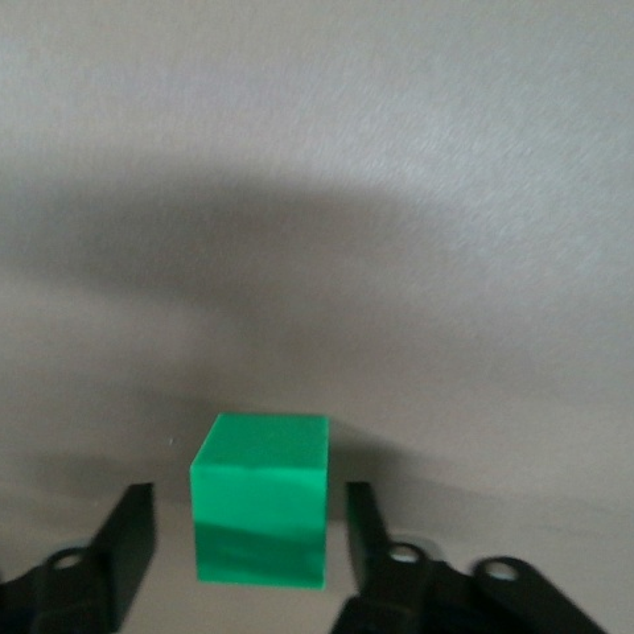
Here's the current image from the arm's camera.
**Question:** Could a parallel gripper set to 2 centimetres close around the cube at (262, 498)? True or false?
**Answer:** false

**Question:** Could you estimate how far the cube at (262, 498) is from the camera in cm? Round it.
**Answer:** about 13 centimetres

